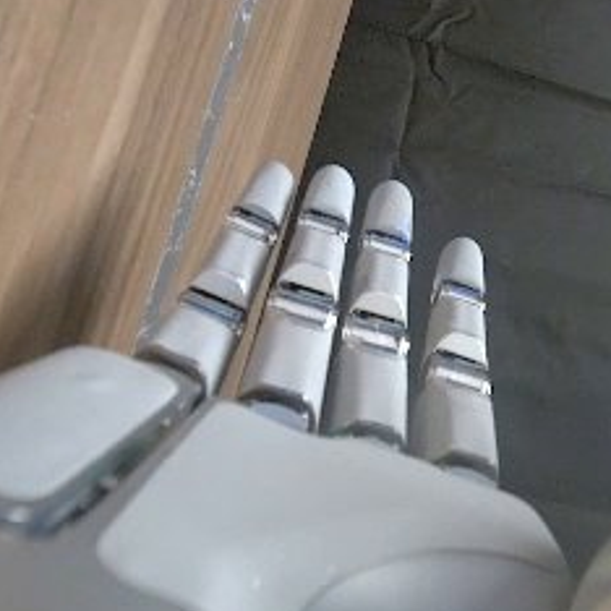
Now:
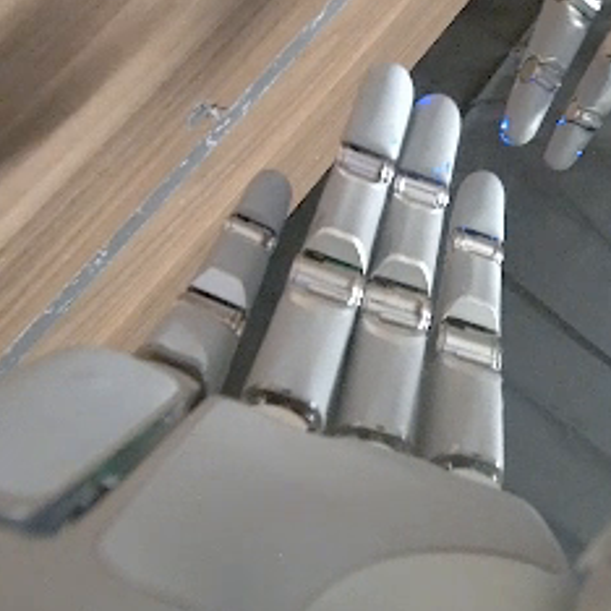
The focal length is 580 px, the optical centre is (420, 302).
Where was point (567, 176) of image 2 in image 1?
out of view
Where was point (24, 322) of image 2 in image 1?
[153, 265]
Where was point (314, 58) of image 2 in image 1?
out of view
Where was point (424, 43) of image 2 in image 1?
out of view
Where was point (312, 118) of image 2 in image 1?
out of view
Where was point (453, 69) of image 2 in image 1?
out of view
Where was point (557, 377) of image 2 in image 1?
out of view
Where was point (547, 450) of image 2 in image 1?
out of view
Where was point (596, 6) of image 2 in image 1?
out of view
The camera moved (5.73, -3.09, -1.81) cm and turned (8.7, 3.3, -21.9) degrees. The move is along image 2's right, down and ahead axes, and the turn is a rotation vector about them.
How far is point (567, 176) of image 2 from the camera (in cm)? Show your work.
Match in image 1: out of view, so can't triangulate
Depth by eye: about 67.9 cm
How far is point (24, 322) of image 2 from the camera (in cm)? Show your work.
Match in image 1: (153, 265)
Lens distortion: small
Without the rotation = (153, 265) rotated by (-8.7, -3.3, 21.9) degrees = (133, 246)
Parallax in x = 133 - 24 = 109 px
Pixels from centre = 133 - 420 = -287 px
Depth = (focal length * move right - pixels from centre * move ahead) / parallax = (580 * 5.73 - (-287) * (-1.81)) / 109 = (3323.4 - 519.47) / 109 = 2803.93 / 109 = 25.7 cm
